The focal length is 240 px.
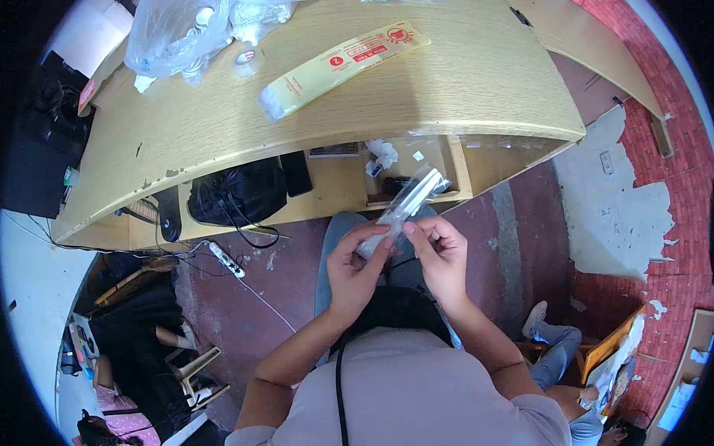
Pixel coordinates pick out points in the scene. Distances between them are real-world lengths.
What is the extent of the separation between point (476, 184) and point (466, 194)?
0.182 ft

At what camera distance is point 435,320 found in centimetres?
40.1

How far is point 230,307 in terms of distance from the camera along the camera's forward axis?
1.231 meters

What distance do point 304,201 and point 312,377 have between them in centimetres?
52.3

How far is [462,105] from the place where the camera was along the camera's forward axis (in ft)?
0.723

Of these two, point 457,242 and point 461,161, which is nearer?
point 457,242

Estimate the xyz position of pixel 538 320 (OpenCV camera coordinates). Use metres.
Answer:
(1.068, 0.567, 1.008)

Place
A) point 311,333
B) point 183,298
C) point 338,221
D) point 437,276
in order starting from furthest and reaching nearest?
1. point 183,298
2. point 338,221
3. point 311,333
4. point 437,276

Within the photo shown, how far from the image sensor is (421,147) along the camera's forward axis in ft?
2.312

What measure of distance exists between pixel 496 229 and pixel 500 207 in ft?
0.458

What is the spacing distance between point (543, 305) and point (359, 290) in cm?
139.1

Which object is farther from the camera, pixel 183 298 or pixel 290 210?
pixel 183 298

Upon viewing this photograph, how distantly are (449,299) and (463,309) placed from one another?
1.09 inches

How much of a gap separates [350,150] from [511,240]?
3.563 feet

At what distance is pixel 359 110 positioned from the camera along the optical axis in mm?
225

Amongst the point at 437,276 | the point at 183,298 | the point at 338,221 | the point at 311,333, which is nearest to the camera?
the point at 437,276

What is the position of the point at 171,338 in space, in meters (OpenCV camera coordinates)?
(-1.160, 0.696, 0.997)

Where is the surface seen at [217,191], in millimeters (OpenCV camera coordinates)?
(-365, -84, 542)

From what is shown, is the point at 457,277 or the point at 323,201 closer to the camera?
the point at 457,277

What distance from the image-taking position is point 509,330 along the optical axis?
110.0cm

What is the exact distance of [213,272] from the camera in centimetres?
122.8

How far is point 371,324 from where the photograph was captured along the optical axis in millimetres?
416

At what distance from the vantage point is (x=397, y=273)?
0.582 m
